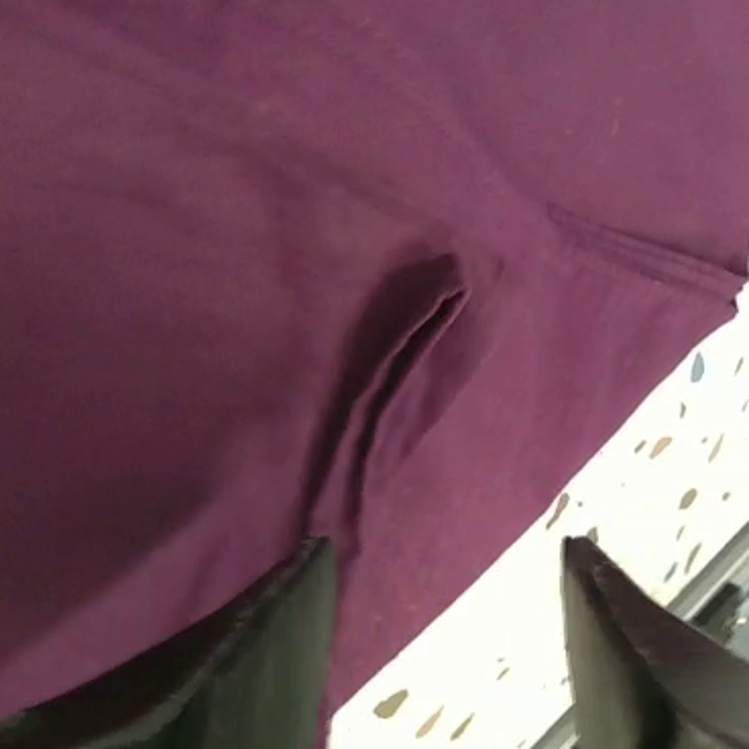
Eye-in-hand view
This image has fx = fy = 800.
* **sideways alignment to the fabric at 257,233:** 4.7cm to the left
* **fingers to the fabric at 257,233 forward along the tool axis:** 7.7cm
